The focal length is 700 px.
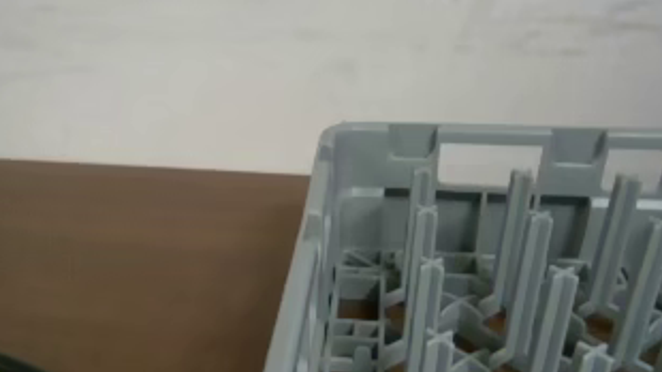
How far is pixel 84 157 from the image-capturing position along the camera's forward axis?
0.651 meters

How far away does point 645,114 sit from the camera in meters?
0.589

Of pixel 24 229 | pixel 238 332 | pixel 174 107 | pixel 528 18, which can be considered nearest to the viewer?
pixel 238 332

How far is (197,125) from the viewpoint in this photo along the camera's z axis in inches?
24.73

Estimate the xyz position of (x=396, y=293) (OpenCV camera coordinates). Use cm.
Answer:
(3.8, 6.6, 43.1)

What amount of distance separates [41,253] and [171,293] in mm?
121

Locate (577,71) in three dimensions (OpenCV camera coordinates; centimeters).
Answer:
(18.4, -8.5, 58.1)

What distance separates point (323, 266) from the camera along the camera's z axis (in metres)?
0.325

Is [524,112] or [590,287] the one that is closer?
[590,287]

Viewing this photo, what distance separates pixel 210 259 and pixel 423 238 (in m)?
0.165

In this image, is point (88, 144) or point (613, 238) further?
point (88, 144)

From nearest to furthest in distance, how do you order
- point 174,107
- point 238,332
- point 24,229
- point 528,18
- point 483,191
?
point 238,332 < point 483,191 < point 24,229 < point 528,18 < point 174,107

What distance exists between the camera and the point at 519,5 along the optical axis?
1.862 ft

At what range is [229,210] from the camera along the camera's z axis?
0.569 metres

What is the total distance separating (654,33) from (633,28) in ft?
0.049

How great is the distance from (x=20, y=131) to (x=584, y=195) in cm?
49.8

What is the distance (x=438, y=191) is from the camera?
0.466 metres

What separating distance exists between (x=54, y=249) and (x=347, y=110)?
27.0 cm

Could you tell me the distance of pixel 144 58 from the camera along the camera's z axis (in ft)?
2.000

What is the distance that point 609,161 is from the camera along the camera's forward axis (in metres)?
0.461

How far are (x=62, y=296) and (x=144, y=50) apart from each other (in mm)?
253

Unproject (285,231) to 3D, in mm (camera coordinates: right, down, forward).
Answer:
(-37, 36, 537)

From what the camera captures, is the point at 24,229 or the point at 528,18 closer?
the point at 24,229
